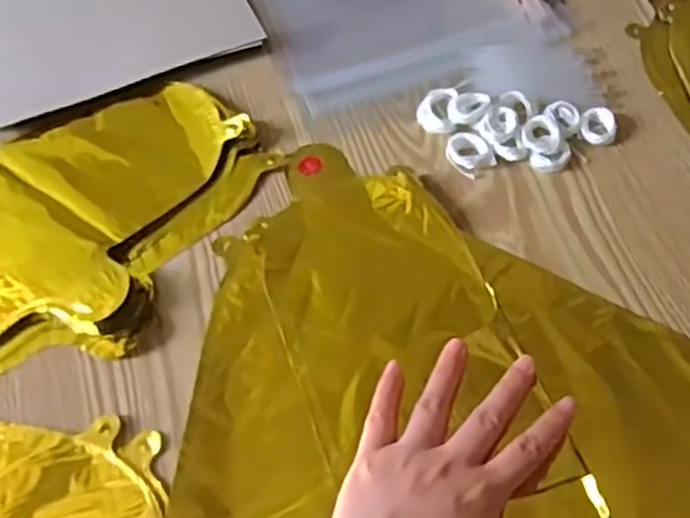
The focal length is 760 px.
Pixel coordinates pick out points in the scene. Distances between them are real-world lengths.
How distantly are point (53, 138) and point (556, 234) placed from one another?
343 millimetres

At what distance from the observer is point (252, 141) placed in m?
0.53

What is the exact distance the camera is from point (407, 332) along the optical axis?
44.7 cm

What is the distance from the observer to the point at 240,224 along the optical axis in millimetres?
503

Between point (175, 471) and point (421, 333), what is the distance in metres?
0.15

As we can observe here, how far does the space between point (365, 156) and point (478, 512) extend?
251mm

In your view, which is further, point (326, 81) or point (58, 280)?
point (326, 81)

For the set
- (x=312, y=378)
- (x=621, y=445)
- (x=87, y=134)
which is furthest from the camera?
(x=87, y=134)

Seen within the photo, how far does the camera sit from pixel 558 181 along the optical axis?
48.5 centimetres

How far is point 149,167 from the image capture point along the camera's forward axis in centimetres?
53.0

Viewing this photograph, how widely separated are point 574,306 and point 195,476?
22.9 cm

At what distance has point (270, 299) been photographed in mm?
469

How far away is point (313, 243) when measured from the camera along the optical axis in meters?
0.48

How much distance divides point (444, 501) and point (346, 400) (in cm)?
9.0

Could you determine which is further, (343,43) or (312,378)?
(343,43)

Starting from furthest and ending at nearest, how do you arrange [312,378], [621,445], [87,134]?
1. [87,134]
2. [312,378]
3. [621,445]

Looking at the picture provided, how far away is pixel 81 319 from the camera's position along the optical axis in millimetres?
474

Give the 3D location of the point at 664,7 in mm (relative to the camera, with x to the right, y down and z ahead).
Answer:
(249, -197, 551)

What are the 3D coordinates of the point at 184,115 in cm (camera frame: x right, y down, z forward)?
(-10.4, -9.8, 54.3)

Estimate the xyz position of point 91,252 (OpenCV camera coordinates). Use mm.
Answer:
(-147, -4, 493)

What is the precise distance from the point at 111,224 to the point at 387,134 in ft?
0.60

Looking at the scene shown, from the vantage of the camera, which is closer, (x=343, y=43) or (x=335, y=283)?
(x=335, y=283)

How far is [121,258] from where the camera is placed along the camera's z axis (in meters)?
0.50
